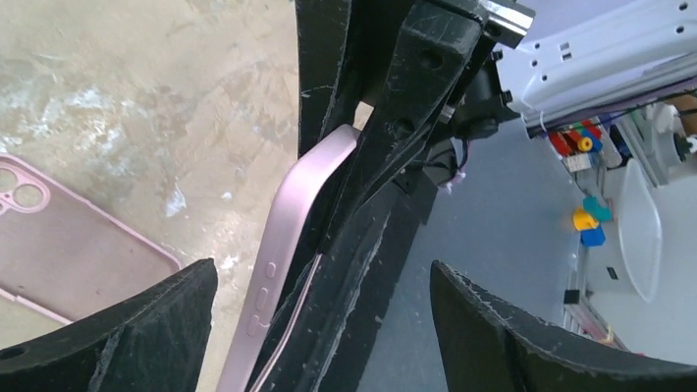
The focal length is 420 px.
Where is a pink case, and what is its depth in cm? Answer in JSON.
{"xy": [19, 237], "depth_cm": 27.4}
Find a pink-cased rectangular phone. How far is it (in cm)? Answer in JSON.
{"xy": [313, 168], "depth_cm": 13.9}
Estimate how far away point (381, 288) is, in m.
0.474
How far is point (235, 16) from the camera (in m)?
0.425
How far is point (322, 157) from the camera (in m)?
0.146
